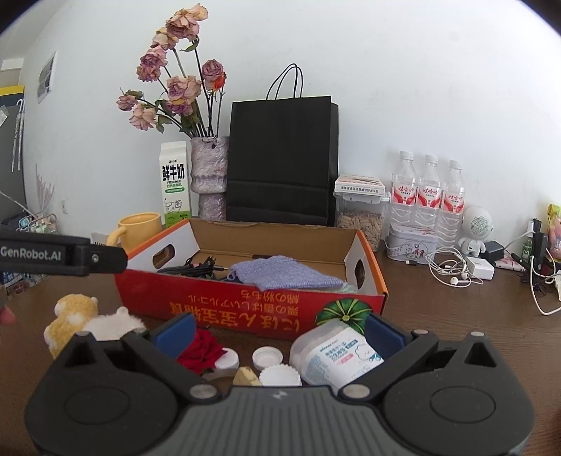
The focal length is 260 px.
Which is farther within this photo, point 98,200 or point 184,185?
point 98,200

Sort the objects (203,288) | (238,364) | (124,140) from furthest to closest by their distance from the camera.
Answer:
(124,140) → (203,288) → (238,364)

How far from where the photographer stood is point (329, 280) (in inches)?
10.91

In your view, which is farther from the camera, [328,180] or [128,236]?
[328,180]

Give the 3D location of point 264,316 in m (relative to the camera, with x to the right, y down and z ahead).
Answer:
(-0.018, 0.067, 0.270)

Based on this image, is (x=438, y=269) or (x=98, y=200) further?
(x=98, y=200)

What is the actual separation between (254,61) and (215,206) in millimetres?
430

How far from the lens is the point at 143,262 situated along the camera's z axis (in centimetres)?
34.3

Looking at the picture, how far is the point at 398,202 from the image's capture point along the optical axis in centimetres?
54.1

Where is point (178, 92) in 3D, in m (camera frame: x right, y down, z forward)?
(-0.230, -0.361, 0.470)

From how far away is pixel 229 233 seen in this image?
19.18 inches

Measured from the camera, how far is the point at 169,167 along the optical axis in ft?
1.947

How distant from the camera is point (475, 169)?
480 mm

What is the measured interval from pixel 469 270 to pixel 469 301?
11.9 cm

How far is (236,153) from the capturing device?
587 millimetres

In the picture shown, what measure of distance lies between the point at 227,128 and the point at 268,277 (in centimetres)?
56.1

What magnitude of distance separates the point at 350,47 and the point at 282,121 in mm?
287

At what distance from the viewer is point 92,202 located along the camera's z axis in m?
1.057

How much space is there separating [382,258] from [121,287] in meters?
0.475

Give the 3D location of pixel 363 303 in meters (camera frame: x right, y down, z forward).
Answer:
(0.081, 0.050, 0.246)

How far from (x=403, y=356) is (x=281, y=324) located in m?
0.209

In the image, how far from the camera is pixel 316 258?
47.8 cm

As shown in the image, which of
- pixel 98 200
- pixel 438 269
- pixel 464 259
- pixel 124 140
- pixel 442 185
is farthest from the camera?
pixel 98 200
